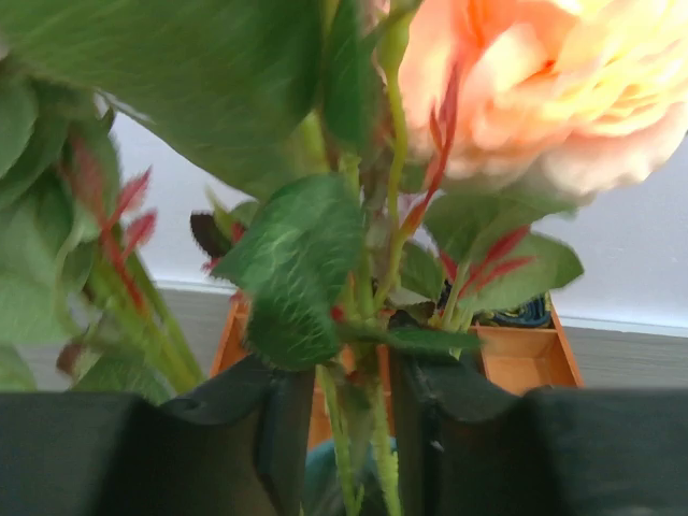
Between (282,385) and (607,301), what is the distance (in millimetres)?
562

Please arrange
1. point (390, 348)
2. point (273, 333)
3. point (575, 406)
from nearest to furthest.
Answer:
point (575, 406), point (273, 333), point (390, 348)

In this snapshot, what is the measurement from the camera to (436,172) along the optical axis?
0.322 feet

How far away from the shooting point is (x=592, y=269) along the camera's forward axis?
0.516 meters

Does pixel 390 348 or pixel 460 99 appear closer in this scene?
pixel 460 99

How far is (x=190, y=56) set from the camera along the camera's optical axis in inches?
2.92

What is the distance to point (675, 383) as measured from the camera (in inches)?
18.87

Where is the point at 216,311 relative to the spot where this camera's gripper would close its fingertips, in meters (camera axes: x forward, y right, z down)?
(0.395, -0.149, 0.042)

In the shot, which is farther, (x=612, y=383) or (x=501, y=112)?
(x=612, y=383)

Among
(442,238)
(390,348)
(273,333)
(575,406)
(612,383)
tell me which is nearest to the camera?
(575,406)

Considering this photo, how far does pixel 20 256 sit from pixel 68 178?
1.9 cm

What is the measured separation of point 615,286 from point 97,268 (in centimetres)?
56.0

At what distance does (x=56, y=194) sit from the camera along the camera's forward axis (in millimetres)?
102

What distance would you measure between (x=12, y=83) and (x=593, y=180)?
111 mm

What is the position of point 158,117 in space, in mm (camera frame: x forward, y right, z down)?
(81, -32, -24)

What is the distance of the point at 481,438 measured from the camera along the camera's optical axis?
0.142ft

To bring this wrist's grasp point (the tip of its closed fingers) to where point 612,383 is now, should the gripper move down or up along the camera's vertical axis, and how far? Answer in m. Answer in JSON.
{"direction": "down", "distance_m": 0.112}

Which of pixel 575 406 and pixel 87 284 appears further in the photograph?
pixel 87 284

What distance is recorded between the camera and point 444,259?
0.440 ft

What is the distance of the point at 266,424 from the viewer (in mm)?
69

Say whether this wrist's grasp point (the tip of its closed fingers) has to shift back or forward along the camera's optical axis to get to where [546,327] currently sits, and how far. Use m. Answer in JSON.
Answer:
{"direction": "forward", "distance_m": 0.325}

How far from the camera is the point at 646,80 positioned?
0.084 m

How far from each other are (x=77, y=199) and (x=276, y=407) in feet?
0.216

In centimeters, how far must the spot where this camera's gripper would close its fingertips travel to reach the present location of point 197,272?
46.1

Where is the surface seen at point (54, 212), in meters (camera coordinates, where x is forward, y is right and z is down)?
(0.102, -0.062, -0.010)

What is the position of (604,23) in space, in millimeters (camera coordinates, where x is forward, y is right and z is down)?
(80, 46, -41)

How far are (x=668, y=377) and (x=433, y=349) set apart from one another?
1.684 feet
